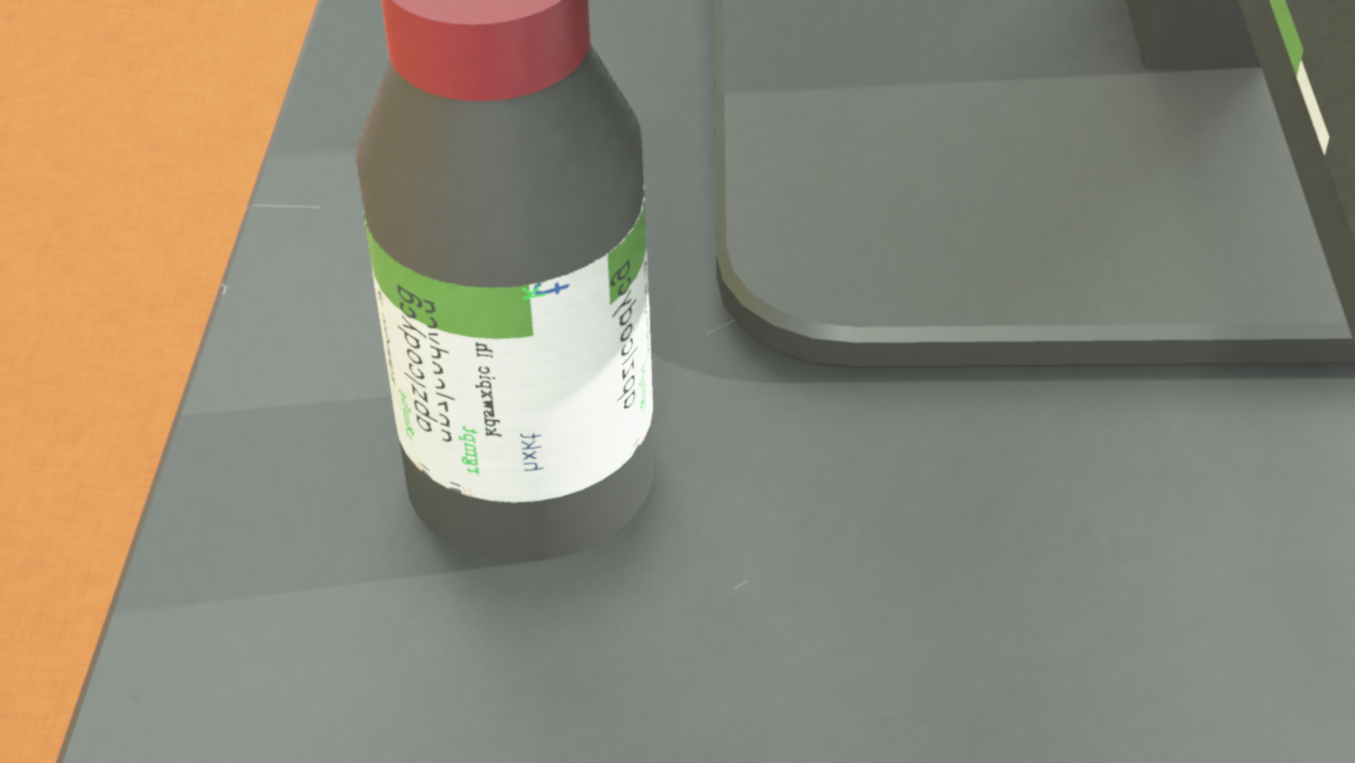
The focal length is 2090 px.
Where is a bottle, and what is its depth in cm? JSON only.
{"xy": [510, 275], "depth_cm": 31.3}
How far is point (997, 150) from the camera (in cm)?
42.1
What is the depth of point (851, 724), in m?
0.331
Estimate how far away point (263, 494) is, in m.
0.369
